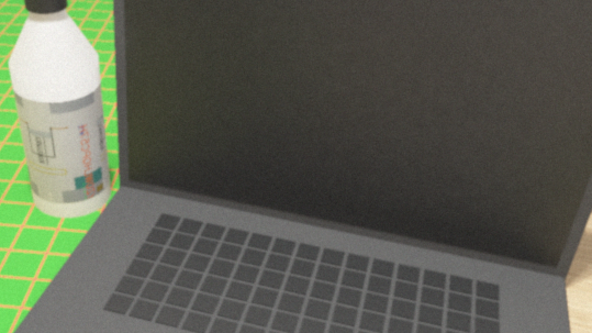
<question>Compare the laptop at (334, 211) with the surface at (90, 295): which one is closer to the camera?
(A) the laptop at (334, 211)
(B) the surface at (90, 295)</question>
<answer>B</answer>
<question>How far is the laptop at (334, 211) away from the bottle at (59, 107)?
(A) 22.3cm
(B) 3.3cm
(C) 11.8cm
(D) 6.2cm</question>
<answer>A</answer>
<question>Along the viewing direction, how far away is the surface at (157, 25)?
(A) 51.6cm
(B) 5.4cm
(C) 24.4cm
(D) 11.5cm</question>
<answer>A</answer>
